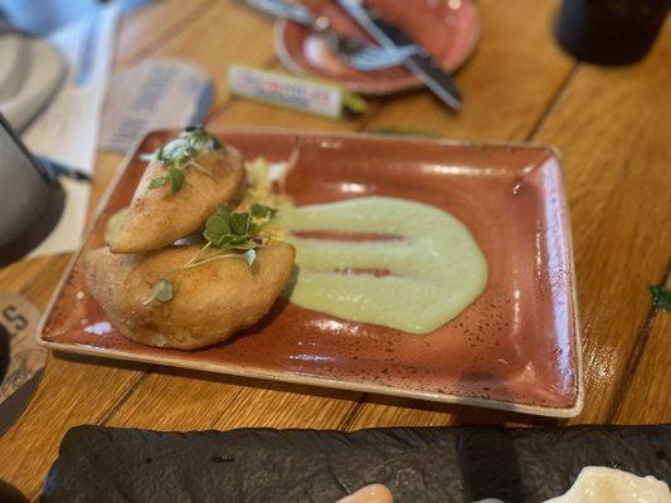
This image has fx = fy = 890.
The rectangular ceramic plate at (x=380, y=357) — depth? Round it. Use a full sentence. The rectangular ceramic plate at (x=380, y=357) lies at roughly 46 centimeters from the camera.
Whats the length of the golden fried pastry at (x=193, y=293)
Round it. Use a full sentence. The object referred to as the golden fried pastry at (x=193, y=293) is roughly 10 centimeters long.
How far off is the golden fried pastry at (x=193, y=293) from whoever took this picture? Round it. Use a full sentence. The camera's distance to the golden fried pastry at (x=193, y=293) comes out to 45 centimeters.
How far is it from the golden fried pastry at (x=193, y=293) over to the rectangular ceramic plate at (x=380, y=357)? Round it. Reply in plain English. Straight-line distance, the golden fried pastry at (x=193, y=293) to the rectangular ceramic plate at (x=380, y=357): 10 centimeters.
